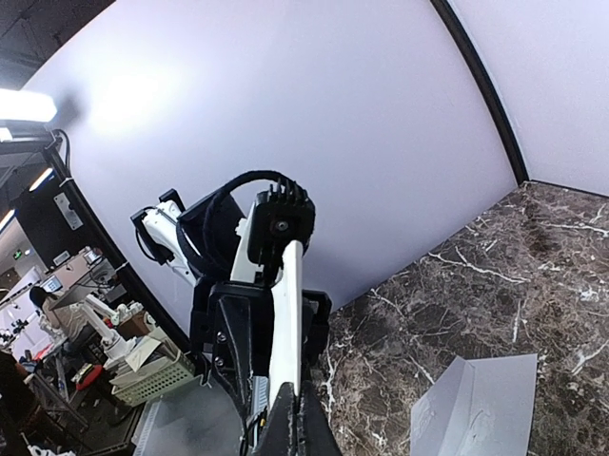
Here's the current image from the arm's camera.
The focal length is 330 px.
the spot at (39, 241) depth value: 68.4 cm
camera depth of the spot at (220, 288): 21.8 cm
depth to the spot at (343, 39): 64.7 cm
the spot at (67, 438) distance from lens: 184.2 cm
